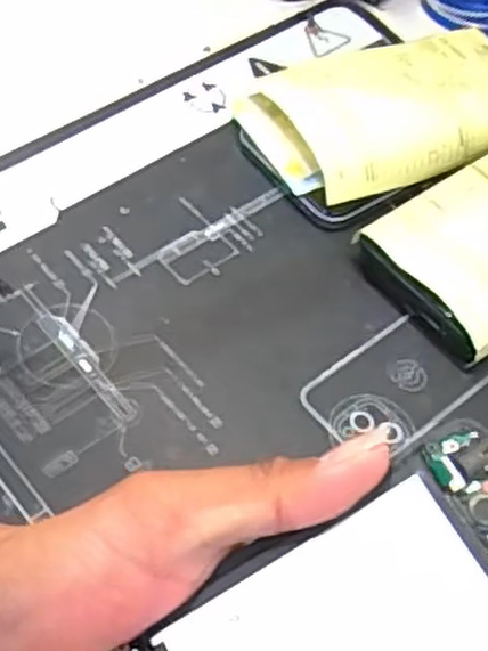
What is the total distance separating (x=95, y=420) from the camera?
33.6 centimetres

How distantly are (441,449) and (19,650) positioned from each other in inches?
4.98

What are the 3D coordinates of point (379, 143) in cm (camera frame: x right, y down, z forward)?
(6.3, -8.5, 40.1)

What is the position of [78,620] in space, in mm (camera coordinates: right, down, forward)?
(-43, 77, 212)

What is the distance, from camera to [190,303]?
0.37m

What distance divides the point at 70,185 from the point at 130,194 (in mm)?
29

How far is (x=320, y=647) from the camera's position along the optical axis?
21.8 cm

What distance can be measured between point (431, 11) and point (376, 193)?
0.559 ft

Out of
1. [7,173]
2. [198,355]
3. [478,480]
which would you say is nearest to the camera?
[478,480]

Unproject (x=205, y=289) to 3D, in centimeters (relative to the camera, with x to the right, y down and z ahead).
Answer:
(-1.8, -1.6, 37.8)

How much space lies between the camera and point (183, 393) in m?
0.35

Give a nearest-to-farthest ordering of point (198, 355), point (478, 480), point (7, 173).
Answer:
1. point (478, 480)
2. point (198, 355)
3. point (7, 173)

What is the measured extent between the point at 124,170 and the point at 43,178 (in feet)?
0.14

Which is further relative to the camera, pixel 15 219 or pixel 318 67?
pixel 318 67

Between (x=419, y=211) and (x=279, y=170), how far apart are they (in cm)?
7.0

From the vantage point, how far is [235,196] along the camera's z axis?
40.6 cm

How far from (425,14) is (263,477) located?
378mm

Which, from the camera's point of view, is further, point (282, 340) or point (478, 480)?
point (282, 340)

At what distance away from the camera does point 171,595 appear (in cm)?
22.0

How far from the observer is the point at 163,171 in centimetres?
41.6

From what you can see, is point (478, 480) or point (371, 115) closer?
point (478, 480)

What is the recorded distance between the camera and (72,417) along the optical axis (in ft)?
1.10

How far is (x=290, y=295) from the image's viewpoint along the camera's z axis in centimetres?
37.4
